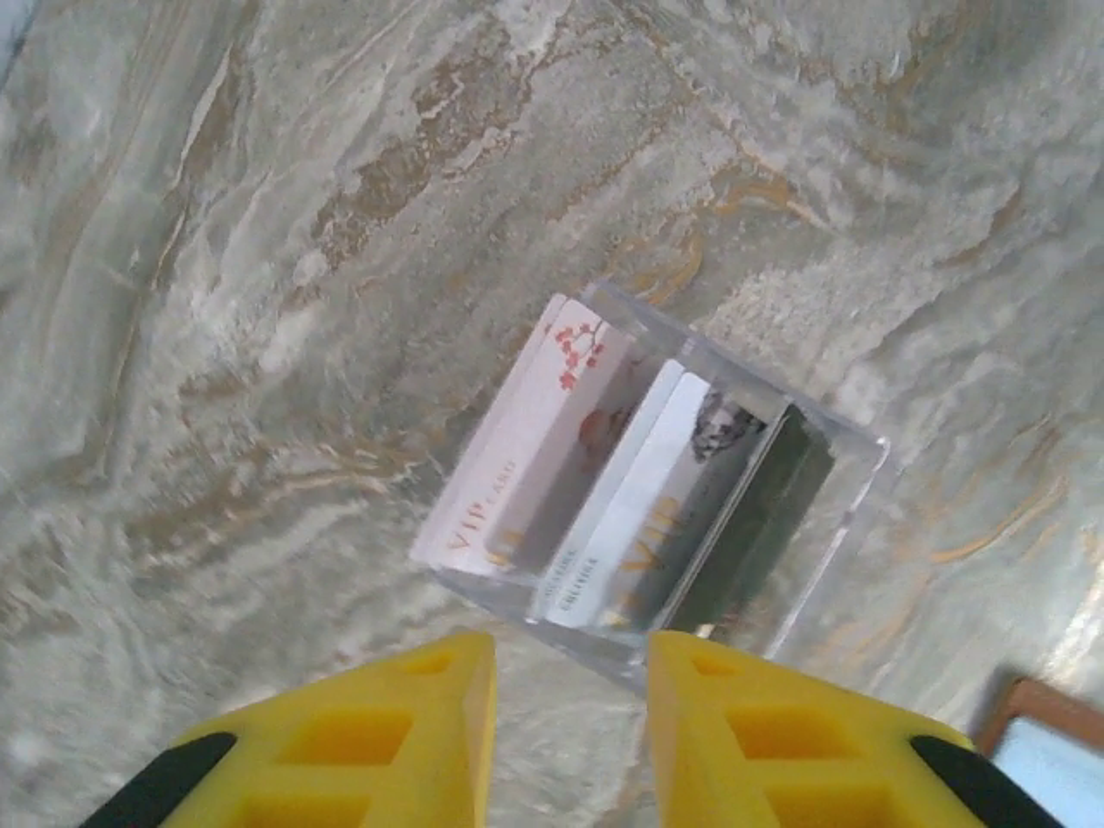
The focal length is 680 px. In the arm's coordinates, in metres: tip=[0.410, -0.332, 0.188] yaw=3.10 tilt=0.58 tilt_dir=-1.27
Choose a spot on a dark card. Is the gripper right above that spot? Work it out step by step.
Dark card: at (759, 518)
Where the gripper would land: (655, 561)
Gap right in the picture: about 0.032 m
Gap up in the picture: about 0.013 m
Picture right, in the arm's axes = (cos(yaw), sin(yaw)) = (cos(3.10), sin(3.10)) = (-0.999, 0.042)
Picture up, in the arm's axes = (-sin(yaw), cos(yaw)) = (-0.042, -0.999)
Move = gap right * picture right + gap up * picture up = 0.032 * (-0.999, 0.042) + 0.013 * (-0.042, -0.999) = (-0.033, -0.012) m
Target = tip + move = (0.410, -0.332) + (-0.033, -0.012) = (0.377, -0.344) m
Length of the move = sqrt((-0.033)^2 + (-0.012)^2) = 0.035 m
Lined up (within 0.02 m)? 0.035 >= 0.02, so no
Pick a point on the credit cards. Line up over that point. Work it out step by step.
Credit cards: at (630, 492)
Where the gripper would land: (655, 561)
Gap right in the picture: about -0.006 m
Gap up in the picture: about 0.022 m
Picture right, in the arm's axes = (cos(yaw), sin(yaw)) = (cos(3.10), sin(3.10)) = (-0.999, 0.042)
Picture up, in the arm's axes = (-sin(yaw), cos(yaw)) = (-0.042, -0.999)
Move = gap right * picture right + gap up * picture up = -0.006 * (-0.999, 0.042) + 0.022 * (-0.042, -0.999) = (0.005, -0.022) m
Target = tip + move = (0.410, -0.332) + (0.005, -0.022) = (0.415, -0.354) m
Length of the move = sqrt(0.005^2 + (-0.022)^2) = 0.023 m
Lined up before the move (within 0.02 m)? 0.023 >= 0.02, so no
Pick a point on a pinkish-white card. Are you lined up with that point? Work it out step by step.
Pinkish-white card: at (526, 432)
Where the gripper would land: (655, 561)
Gap right in the picture: about -0.035 m
Gap up in the picture: about 0.040 m
Picture right, in the arm's axes = (cos(yaw), sin(yaw)) = (cos(3.10), sin(3.10)) = (-0.999, 0.042)
Picture up, in the arm's axes = (-sin(yaw), cos(yaw)) = (-0.042, -0.999)
Move = gap right * picture right + gap up * picture up = -0.035 * (-0.999, 0.042) + 0.040 * (-0.042, -0.999) = (0.033, -0.041) m
Target = tip + move = (0.410, -0.332) + (0.033, -0.041) = (0.443, -0.373) m
Length of the move = sqrt(0.033^2 + (-0.041)^2) = 0.053 m
Lined up (within 0.02 m)? 0.053 >= 0.02, so no
